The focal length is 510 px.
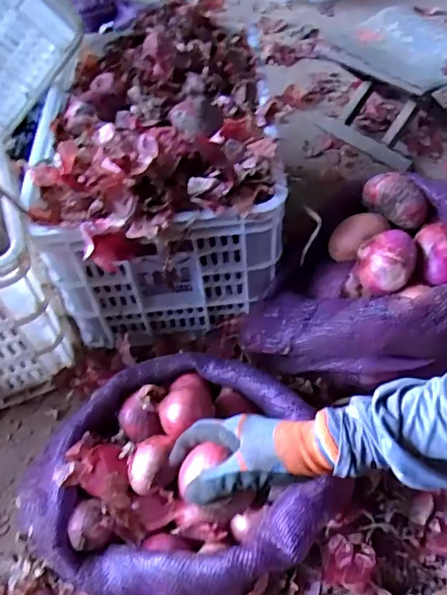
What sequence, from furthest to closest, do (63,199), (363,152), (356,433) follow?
(363,152) → (63,199) → (356,433)

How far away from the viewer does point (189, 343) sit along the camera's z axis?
887mm

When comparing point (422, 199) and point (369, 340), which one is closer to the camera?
point (369, 340)

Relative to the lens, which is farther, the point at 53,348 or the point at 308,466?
the point at 53,348

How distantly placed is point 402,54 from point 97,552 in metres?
1.077

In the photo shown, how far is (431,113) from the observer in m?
1.219

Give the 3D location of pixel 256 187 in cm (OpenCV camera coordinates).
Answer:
(4.4, -14.6, 68.5)

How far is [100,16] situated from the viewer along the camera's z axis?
1606mm

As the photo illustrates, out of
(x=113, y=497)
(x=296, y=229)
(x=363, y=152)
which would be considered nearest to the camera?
(x=113, y=497)

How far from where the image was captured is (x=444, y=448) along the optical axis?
0.387 m

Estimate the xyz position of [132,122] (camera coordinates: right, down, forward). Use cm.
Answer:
(-13.6, -26.2, 78.2)

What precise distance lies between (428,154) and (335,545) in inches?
36.61

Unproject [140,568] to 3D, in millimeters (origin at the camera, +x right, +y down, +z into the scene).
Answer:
(-96, 313, 583)

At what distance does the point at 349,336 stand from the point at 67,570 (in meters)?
0.451

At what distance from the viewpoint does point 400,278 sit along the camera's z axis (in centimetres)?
66.4

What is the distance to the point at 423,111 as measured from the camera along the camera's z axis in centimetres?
120.6

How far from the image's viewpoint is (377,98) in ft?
4.286

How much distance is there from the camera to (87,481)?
623 mm

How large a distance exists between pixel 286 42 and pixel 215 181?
3.910 ft

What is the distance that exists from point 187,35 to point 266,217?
437mm

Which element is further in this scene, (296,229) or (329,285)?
(296,229)

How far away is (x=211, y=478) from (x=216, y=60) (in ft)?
2.247

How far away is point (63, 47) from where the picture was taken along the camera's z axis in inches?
34.67
